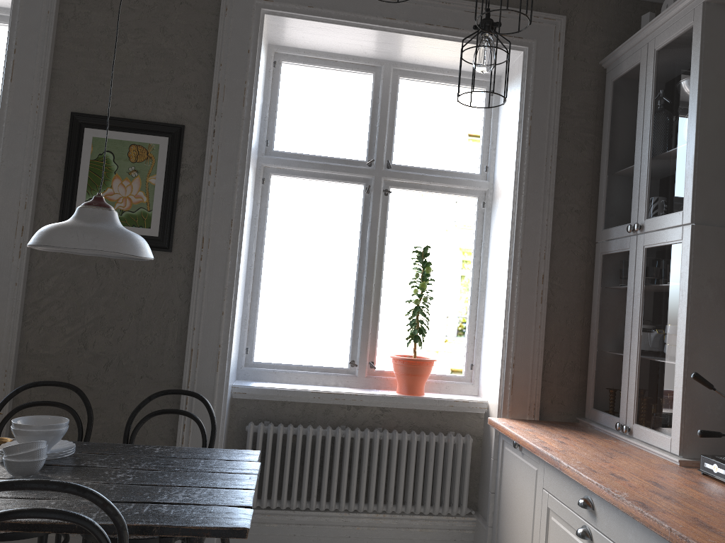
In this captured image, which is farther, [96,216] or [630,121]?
[630,121]

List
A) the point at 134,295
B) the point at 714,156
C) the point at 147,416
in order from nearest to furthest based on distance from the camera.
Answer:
the point at 714,156 < the point at 147,416 < the point at 134,295

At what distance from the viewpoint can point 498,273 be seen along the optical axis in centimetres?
338

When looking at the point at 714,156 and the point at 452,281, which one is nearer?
the point at 714,156

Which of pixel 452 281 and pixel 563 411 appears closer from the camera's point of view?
pixel 563 411

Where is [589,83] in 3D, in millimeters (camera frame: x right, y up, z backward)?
(1068, 1008, -3350)

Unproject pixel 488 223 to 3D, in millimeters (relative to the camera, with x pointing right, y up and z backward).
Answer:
(568, 276, -3615)

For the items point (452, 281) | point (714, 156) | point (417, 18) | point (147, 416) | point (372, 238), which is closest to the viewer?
point (714, 156)

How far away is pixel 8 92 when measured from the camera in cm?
291

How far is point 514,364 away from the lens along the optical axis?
318 centimetres

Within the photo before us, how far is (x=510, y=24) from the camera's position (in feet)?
10.7

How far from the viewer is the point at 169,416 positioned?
2966 millimetres

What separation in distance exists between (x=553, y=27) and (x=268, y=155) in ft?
5.48

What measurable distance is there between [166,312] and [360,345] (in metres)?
1.05

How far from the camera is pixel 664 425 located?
253cm

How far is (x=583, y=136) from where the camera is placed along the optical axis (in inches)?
131

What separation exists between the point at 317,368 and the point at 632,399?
1628 millimetres

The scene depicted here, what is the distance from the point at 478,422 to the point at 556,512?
1.03m

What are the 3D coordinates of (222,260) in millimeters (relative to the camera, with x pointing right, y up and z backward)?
(-800, 53, -3006)

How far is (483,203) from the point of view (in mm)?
3628

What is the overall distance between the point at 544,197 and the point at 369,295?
1.08 meters

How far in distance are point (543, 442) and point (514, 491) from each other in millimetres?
394

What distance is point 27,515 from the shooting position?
141 cm
